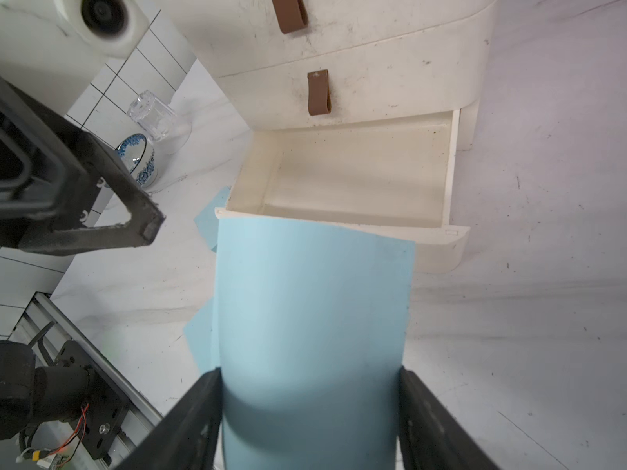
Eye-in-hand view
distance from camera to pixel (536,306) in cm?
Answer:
23.1 centimeters.
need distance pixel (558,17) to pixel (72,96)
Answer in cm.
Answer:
50.7 centimeters.
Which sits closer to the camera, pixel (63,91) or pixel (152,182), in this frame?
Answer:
Pixel (63,91).
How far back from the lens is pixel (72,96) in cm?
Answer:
12.8 centimeters.
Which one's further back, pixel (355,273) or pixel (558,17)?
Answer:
Pixel (558,17).
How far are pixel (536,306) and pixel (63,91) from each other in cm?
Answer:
35.3 centimeters.
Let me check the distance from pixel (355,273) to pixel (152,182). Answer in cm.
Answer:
59.3 centimeters.
